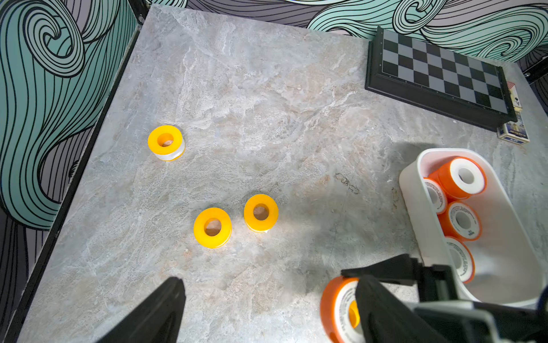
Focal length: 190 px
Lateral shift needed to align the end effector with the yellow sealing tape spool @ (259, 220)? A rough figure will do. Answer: Should be 0.02 metres to the left.
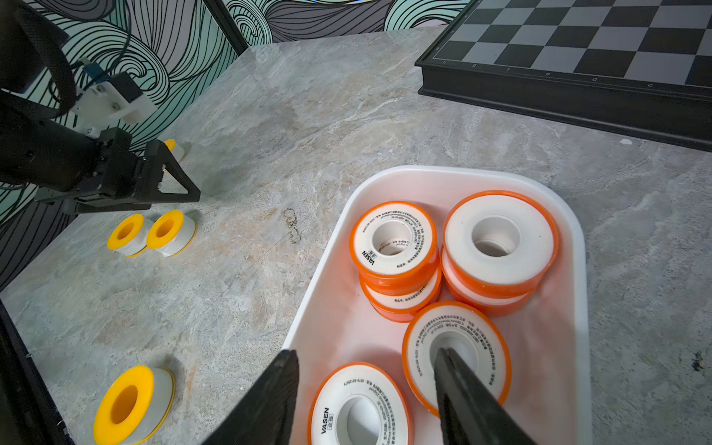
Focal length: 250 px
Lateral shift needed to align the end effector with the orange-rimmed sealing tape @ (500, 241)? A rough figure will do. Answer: Should be 0.10 metres to the right.
